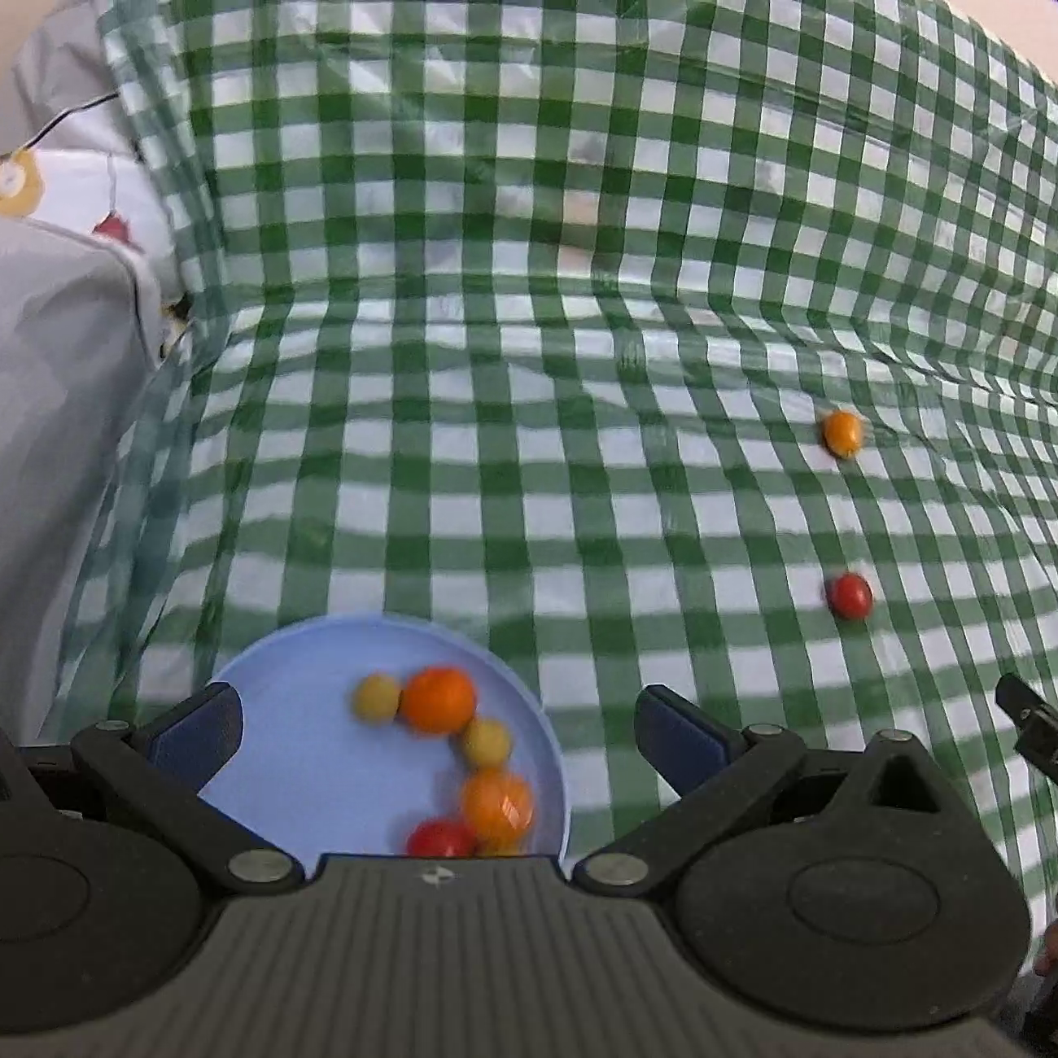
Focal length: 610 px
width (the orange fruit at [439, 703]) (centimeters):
3.8
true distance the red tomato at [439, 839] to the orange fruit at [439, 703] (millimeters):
68
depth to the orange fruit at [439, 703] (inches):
11.6
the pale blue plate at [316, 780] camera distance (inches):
11.4
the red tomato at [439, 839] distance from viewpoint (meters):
0.258
